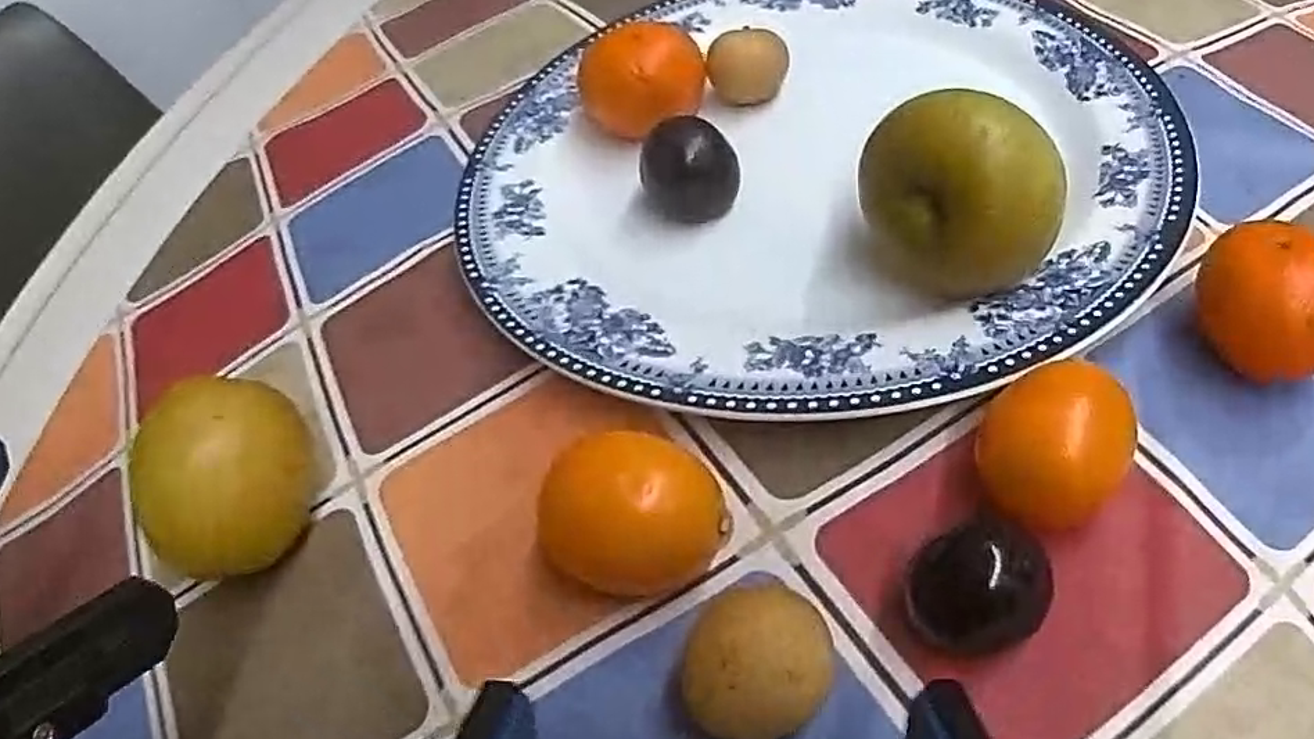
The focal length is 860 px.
Q: In this frame rotated by 180 degrees, is the dark fruit @ <980, 581> to the right or left of the small tan fruit @ <757, 668>?
(A) left (B) right
A: A
Q: If a caption for this image read 'the dark fruit @ <980, 581> is on the right, the small tan fruit @ <757, 668> is on the left', would the caption contain an error?
(A) yes (B) no
A: B
